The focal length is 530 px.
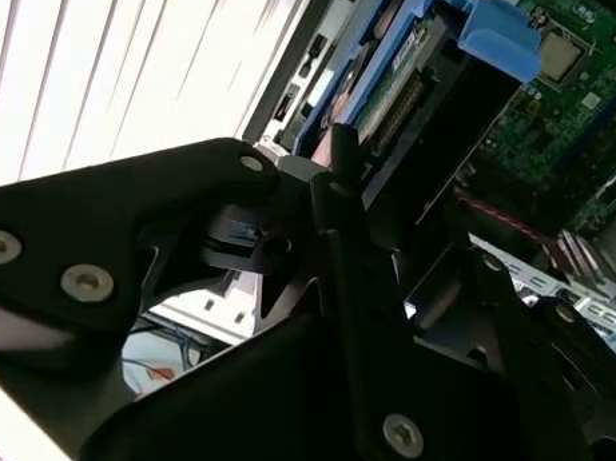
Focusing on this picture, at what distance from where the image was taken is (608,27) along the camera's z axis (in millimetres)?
410

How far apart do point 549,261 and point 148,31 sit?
39.3cm

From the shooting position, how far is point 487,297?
0.10m

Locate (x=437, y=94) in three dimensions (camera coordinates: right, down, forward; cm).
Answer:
(3.1, -3.3, 12.4)

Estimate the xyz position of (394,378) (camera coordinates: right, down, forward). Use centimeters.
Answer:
(1.2, 2.0, 7.3)

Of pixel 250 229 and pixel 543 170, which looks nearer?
pixel 250 229

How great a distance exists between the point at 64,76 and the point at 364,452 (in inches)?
20.96

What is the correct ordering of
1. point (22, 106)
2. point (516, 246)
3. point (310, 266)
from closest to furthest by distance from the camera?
point (310, 266), point (516, 246), point (22, 106)

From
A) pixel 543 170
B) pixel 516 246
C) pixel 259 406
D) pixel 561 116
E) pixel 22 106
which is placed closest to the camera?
pixel 259 406

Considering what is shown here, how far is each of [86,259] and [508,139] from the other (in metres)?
0.46

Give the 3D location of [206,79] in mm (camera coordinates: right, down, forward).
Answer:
(-93, -140, 494)

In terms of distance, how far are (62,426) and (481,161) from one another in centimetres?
43.4

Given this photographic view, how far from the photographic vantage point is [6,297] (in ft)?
0.21

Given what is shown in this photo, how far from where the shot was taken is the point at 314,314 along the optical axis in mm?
89

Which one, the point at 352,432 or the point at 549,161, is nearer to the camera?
the point at 352,432

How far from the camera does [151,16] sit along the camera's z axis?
0.47 metres

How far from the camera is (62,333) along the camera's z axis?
66mm

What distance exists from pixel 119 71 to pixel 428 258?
450 millimetres

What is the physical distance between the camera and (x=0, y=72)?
1.685 ft

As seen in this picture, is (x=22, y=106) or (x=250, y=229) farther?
(x=22, y=106)

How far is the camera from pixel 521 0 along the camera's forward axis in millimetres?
409

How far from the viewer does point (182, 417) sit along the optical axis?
0.06m

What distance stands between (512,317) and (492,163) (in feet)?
1.38
